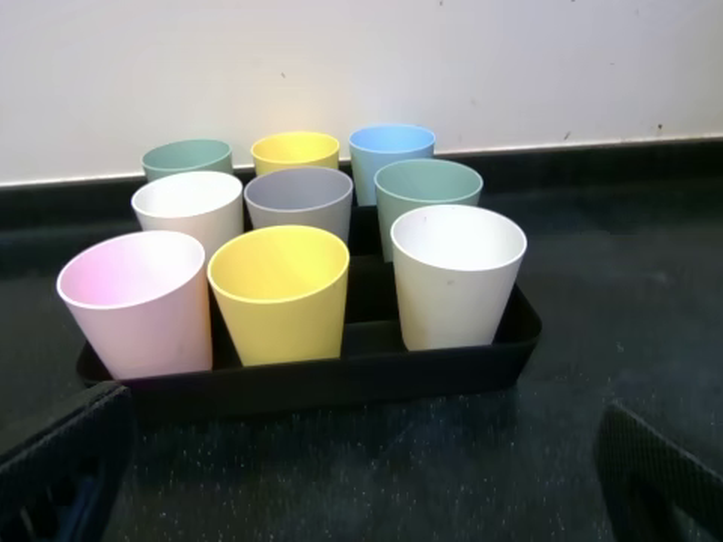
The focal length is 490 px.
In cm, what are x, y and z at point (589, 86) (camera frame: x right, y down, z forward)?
(22.0, -17.8, 47.9)

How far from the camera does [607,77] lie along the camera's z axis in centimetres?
47.7

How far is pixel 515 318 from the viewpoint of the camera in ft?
1.01

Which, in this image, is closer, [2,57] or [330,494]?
[330,494]

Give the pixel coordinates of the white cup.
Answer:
(460, 274)

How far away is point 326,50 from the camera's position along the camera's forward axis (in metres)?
0.43

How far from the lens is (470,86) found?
0.46 metres

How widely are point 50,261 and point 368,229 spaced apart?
0.29 m

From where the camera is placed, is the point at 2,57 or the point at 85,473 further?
the point at 2,57

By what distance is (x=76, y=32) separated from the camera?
409 mm

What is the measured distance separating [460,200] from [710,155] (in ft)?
1.24

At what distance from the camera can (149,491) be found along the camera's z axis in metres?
0.24

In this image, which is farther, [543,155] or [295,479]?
[543,155]

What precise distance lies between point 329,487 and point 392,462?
0.04 m

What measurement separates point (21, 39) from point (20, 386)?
305mm

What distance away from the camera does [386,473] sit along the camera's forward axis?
0.25 metres

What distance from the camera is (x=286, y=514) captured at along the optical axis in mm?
231

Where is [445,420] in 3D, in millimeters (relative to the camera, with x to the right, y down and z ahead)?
(47, 84, 277)
